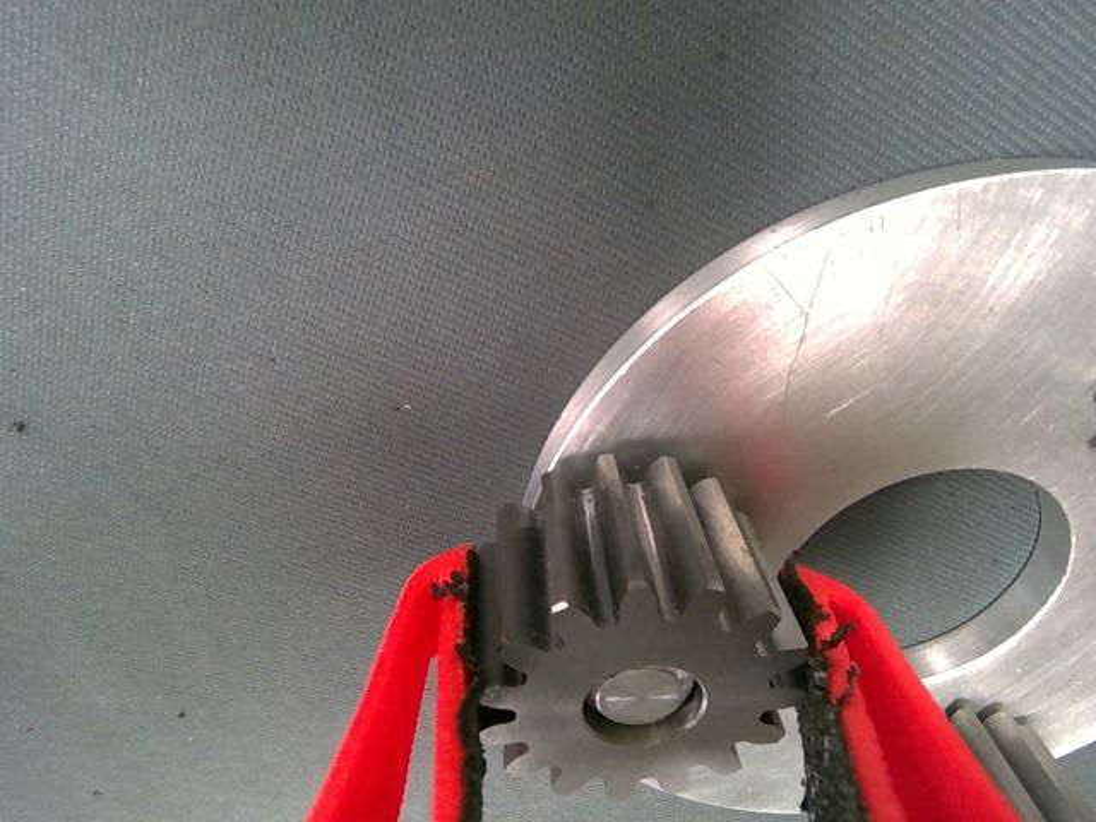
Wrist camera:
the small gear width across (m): 0.039
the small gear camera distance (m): 0.076
